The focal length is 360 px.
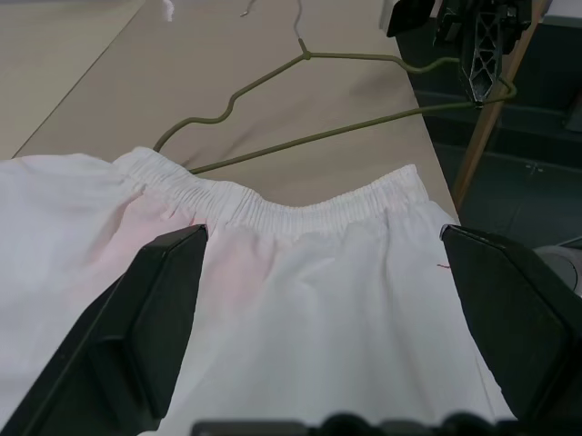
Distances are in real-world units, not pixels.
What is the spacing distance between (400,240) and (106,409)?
19.5 centimetres

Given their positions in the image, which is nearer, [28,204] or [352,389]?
[352,389]

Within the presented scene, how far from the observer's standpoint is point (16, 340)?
0.650 feet

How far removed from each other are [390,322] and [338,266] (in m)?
0.046

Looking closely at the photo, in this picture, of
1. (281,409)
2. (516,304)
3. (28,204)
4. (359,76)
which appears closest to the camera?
(516,304)

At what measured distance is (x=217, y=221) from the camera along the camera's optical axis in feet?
0.832

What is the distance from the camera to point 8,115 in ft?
1.284

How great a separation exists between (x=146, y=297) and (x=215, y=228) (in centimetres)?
18.4

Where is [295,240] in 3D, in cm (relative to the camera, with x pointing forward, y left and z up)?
(24.2, -0.3, -1.5)

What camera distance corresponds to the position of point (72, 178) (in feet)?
0.926

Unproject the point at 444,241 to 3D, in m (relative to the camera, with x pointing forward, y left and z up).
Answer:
(0.105, -0.045, -0.007)

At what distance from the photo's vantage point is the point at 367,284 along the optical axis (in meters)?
0.214

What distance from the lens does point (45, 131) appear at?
365 millimetres

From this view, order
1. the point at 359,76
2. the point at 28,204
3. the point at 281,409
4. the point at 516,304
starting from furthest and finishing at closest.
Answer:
the point at 359,76
the point at 28,204
the point at 281,409
the point at 516,304

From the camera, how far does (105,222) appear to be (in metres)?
0.255

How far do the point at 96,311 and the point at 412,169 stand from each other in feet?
0.752

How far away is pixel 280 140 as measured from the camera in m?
0.328

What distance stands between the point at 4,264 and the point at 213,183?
0.490 ft

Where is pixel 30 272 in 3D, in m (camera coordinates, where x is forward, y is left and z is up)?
(0.229, 0.169, -0.035)

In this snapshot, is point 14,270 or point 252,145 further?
point 252,145

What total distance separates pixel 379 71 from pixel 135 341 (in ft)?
1.344

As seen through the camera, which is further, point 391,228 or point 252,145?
point 252,145

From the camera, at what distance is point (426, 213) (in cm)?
23.6
